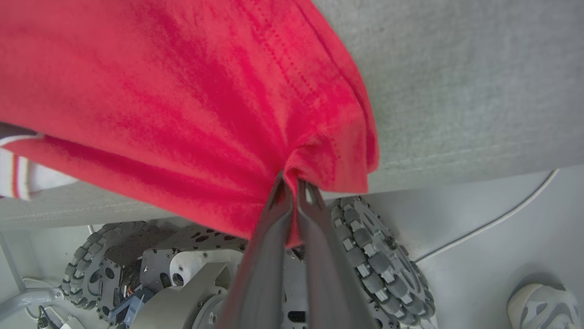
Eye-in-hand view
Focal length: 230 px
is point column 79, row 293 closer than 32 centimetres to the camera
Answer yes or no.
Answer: no
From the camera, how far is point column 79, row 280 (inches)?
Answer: The camera is 16.1 inches from point column 79, row 280.
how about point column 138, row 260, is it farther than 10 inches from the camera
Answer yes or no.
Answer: yes
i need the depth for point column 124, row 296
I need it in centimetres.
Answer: It's about 43.4 centimetres away.
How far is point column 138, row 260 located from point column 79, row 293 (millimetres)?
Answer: Just about 124 millimetres.
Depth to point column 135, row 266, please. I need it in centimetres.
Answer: Roughly 43.0 centimetres from the viewpoint.
